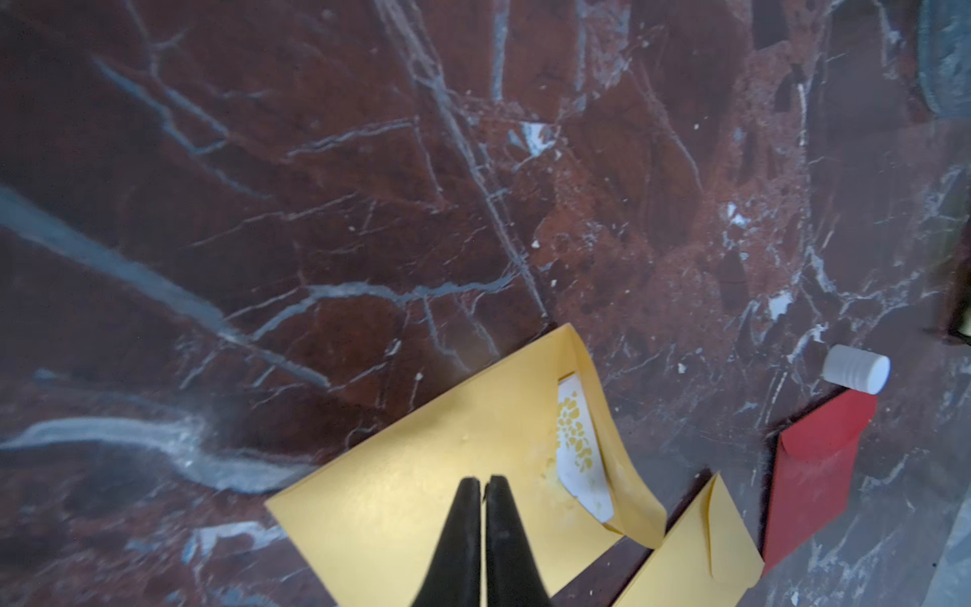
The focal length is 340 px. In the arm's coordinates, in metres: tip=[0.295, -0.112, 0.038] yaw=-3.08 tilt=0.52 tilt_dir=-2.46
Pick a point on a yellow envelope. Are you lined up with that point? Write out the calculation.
Yellow envelope: at (420, 505)
Spot straight below the gripper: (452, 444)
Offset right in the picture ≈ -0.012 m
Offset up in the picture ≈ -0.018 m
Picture right, in the arm's axes = (cos(yaw), sin(yaw)) = (cos(-3.08), sin(-3.08)) = (-0.998, -0.062)
Picture up, in the arm's axes = (-sin(yaw), cos(yaw)) = (0.062, -0.998)
Move = offset right × picture right + offset up × picture up = -0.012 × (-0.998, -0.062) + (-0.018) × (0.062, -0.998) = (0.011, 0.019) m
Target = tip + move = (0.295, -0.112) + (0.011, 0.019) = (0.306, -0.093) m
Distance to move = √(0.011² + 0.019²) = 0.022 m
Lined up (within 0.02 m)? 0.022 ≥ 0.02, so no
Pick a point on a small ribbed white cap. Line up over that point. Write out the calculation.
Small ribbed white cap: at (856, 367)
Spot straight below the gripper: (452, 444)
Offset right in the picture ≈ 0.254 m
Offset up in the picture ≈ -0.009 m, ignoring height (the point only appears above the landing spot because of the viewpoint)
Picture right, in the arm's axes = (cos(yaw), sin(yaw)) = (cos(-3.08), sin(-3.08)) = (-0.998, -0.062)
Picture up, in the arm's axes = (-sin(yaw), cos(yaw)) = (0.062, -0.998)
Move = offset right × picture right + offset up × picture up = 0.254 × (-0.998, -0.062) + (-0.009) × (0.062, -0.998) = (-0.254, -0.007) m
Target = tip + move = (0.295, -0.112) + (-0.254, -0.007) = (0.041, -0.119) m
Distance to move = √((-0.254)² + (-0.007)²) = 0.254 m
Lined up before the move (within 0.02 m)? 0.254 ≥ 0.02, so no
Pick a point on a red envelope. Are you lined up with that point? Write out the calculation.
Red envelope: at (814, 472)
Spot straight below the gripper: (452, 444)
Offset right in the picture ≈ 0.256 m
Offset up in the picture ≈ -0.083 m
Picture right, in the arm's axes = (cos(yaw), sin(yaw)) = (cos(-3.08), sin(-3.08)) = (-0.998, -0.062)
Picture up, in the arm's axes = (-sin(yaw), cos(yaw)) = (0.062, -0.998)
Move = offset right × picture right + offset up × picture up = 0.256 × (-0.998, -0.062) + (-0.083) × (0.062, -0.998) = (-0.261, 0.067) m
Target = tip + move = (0.295, -0.112) + (-0.261, 0.067) = (0.034, -0.045) m
Distance to move = √((-0.261)² + 0.067²) = 0.269 m
Lined up (within 0.02 m)? 0.269 ≥ 0.02, so no
